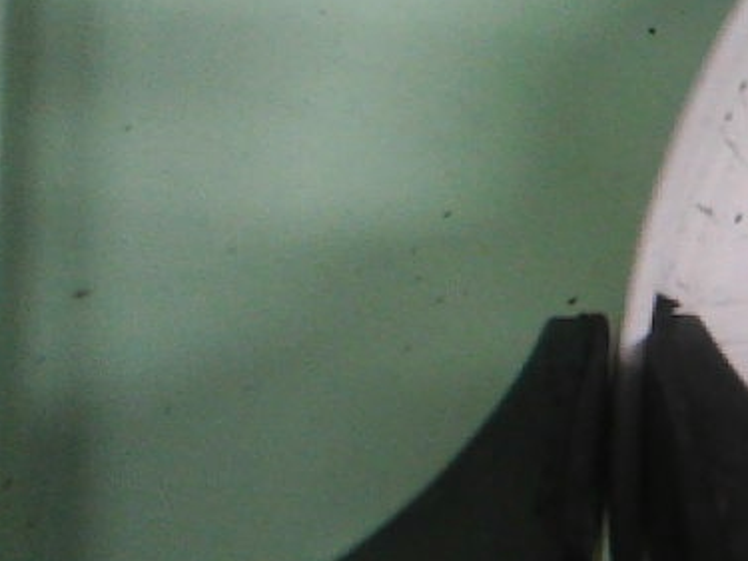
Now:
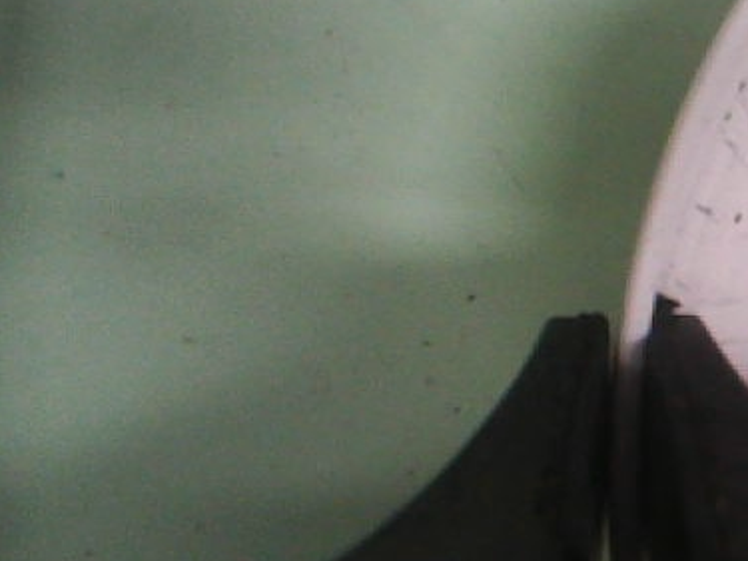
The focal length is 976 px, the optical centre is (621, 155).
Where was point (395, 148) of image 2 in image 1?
[385, 116]
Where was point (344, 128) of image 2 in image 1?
[339, 100]
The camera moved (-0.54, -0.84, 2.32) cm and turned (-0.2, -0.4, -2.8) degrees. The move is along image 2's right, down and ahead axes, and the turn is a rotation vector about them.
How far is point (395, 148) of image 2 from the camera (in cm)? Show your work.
Match in image 1: (385, 116)
Lens distortion: small
With the camera's turn undone = (385, 116) rotated by (0.2, 0.4, 2.8) degrees = (394, 101)
Parallax in y = 101 - 148 = -47 px
Pixels from centre = 101 - 155 = -54 px
Depth = (focal length · move down - pixels from centre · move ahead) / parallax = (976 · (-0.84) - (-54) · 2.32) / (-47) = (-819.84 - (-125.28)) / (-47) = -694.56 / (-47) = 14.8 cm
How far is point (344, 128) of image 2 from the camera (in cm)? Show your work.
Match in image 1: (339, 100)
Lens distortion: small
With the camera's turn undone = (339, 100) rotated by (0.2, 0.4, 2.8) degrees = (349, 83)
Parallax in y = 83 - 128 = -45 px
Pixels from centre = 83 - 155 = -72 px
Depth = (focal length · move down - pixels from centre · move ahead) / parallax = (976 · (-0.84) - (-72) · 2.32) / (-45) = (-819.84 - (-167.04)) / (-45) = -652.8 / (-45) = 14.5 cm
